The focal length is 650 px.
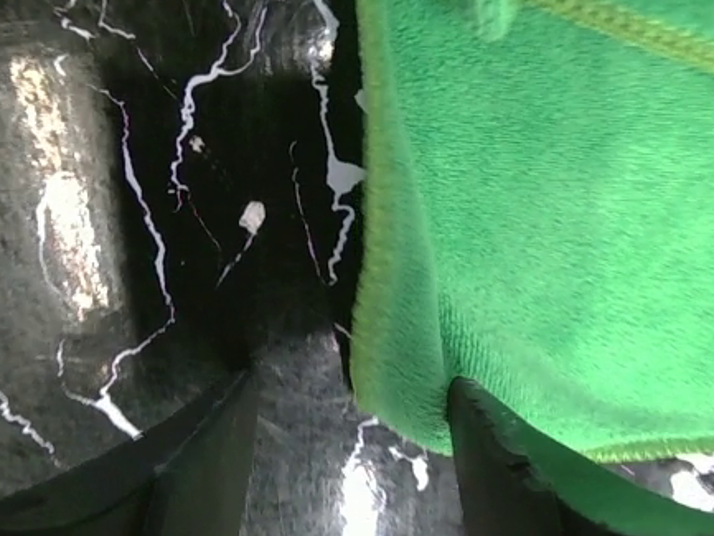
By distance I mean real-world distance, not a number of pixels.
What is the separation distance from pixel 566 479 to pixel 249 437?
0.234ft

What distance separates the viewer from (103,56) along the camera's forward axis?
0.119 meters

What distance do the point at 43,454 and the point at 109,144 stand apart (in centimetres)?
7.5

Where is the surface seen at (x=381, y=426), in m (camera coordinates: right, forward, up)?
(0.006, 0.164, -0.041)

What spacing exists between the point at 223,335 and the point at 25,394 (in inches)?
1.79

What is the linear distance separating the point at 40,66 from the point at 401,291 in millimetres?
82

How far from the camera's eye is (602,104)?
139mm

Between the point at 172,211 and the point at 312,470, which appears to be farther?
the point at 312,470

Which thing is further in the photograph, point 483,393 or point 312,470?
point 312,470

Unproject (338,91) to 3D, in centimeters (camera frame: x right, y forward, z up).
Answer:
(-0.4, 13.0, 3.5)

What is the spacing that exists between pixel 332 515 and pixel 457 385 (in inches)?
2.50

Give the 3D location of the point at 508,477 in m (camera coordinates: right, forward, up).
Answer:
(0.021, 0.087, -0.029)

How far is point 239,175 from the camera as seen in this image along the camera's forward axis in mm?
132

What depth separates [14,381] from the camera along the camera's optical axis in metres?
0.139

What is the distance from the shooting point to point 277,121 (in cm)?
13.0

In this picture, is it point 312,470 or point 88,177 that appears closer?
point 88,177

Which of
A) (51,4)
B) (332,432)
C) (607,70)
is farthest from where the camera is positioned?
(332,432)

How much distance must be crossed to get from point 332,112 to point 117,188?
45 millimetres

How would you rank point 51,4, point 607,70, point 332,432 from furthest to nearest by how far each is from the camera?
point 332,432
point 607,70
point 51,4

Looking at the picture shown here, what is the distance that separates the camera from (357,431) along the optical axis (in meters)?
0.163

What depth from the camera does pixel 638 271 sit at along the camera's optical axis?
0.156 m

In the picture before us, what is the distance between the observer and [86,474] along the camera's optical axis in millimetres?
85

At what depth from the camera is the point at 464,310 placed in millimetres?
150
